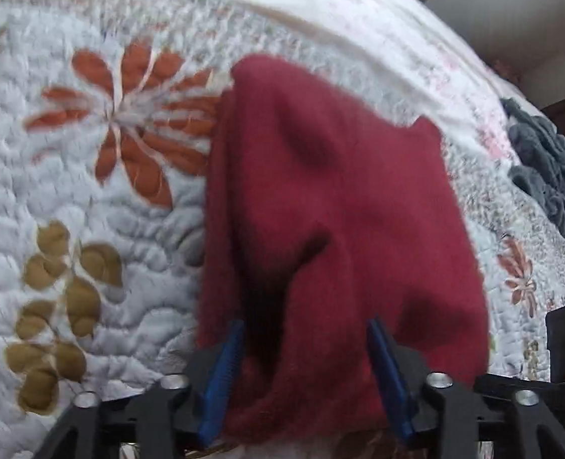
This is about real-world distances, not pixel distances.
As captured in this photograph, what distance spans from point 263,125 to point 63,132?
0.422 feet

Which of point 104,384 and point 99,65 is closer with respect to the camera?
point 104,384

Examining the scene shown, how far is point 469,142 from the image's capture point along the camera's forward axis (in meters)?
0.508

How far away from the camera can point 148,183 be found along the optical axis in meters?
0.174

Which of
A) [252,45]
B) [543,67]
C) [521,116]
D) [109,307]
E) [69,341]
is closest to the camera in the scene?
[69,341]

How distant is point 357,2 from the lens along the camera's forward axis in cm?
54.9

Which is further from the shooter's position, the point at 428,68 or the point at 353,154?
the point at 428,68

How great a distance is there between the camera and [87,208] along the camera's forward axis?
14.5 centimetres

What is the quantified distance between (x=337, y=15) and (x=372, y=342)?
55.1 centimetres

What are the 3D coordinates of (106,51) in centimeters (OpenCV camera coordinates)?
(-14.3, -14.2, 18.7)

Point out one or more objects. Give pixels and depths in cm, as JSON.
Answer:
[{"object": "floral quilt", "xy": [71, 182], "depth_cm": 14.3}, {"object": "dark red knit garment", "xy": [336, 212], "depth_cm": 18.2}]

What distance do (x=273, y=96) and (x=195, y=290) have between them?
12.9 cm

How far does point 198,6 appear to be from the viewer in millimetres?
280

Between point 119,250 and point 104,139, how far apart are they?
0.244 ft

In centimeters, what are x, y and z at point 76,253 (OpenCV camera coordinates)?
(-10.6, 1.1, 13.1)

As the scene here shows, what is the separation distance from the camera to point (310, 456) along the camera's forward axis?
0.509 ft

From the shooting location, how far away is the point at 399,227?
0.201 meters

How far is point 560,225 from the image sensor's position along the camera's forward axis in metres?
0.670
